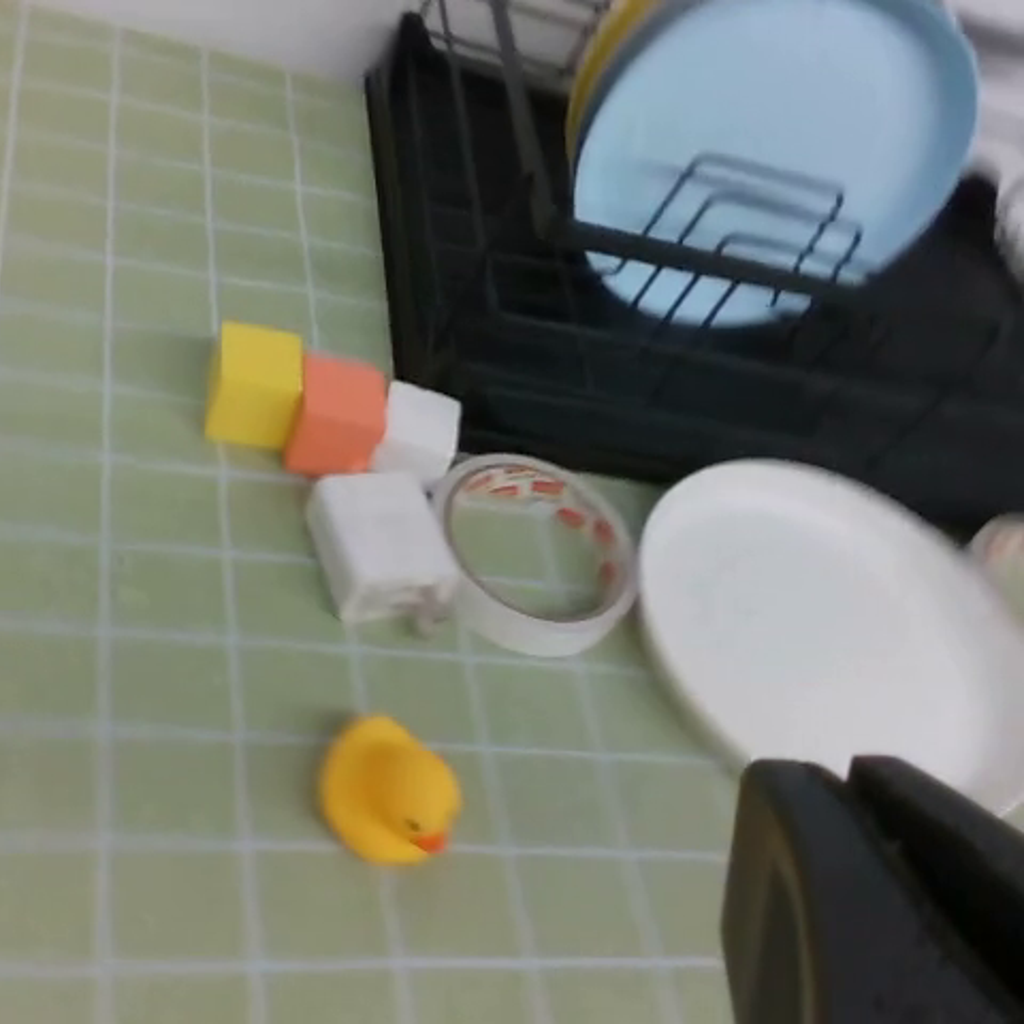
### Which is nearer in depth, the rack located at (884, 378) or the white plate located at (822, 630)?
white plate

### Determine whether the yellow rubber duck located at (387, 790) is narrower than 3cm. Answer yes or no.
no

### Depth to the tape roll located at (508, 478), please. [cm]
56.1

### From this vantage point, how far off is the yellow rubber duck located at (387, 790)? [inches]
16.8

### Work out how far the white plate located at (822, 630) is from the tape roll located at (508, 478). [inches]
6.1

